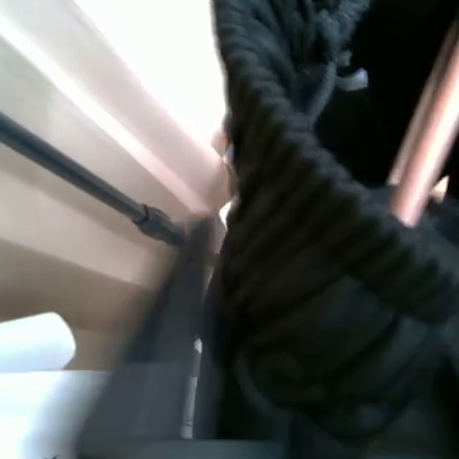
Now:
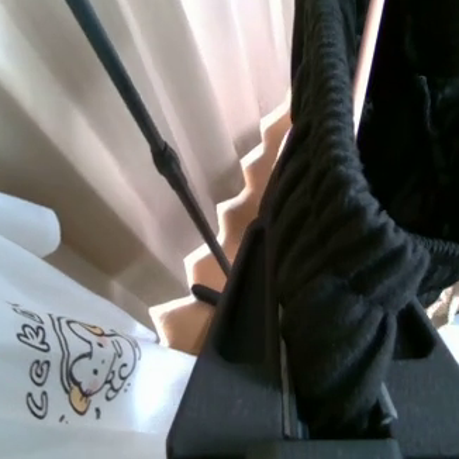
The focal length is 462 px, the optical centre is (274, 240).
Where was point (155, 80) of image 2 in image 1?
[103, 121]
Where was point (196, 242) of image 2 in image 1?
hidden
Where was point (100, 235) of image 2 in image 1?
[113, 304]
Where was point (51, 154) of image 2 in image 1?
[23, 256]
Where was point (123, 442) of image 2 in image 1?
out of view
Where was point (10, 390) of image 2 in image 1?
out of view
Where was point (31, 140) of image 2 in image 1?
out of view
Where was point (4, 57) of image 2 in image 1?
out of view
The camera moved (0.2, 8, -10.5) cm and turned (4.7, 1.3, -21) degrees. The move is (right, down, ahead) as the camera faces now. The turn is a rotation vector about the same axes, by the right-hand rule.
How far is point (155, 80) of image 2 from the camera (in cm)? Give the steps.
Match in image 1: (103, 121)
Lens distortion: small
With the camera's turn undone = (103, 121) rotated by (-4.7, -1.3, 21) degrees = (142, 105)
Shift in y = 105 − 80 = 25 px
Pixels from centre = 105 − 240 = -135 px
Depth = (focal length × move down − pixels from centre × move ahead) ÷ shift = (462 × 8 − (-135) × (-10.5)) ÷ 25 = (3696 − 1417.5) ÷ 25 = 2278.5 ÷ 25 = 91.1 cm
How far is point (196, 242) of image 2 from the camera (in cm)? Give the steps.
Match in image 1: hidden, so can't triangulate
Depth ≈ 140.7 cm
